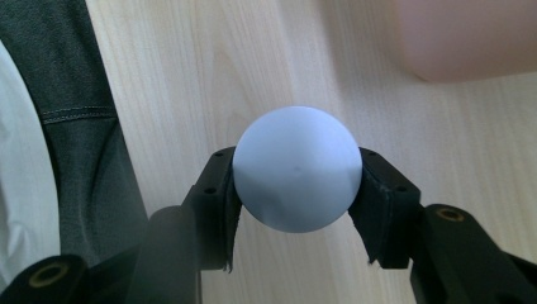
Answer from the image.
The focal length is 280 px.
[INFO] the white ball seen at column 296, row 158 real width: 3.9 cm.
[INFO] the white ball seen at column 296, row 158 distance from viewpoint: 8.2 cm.
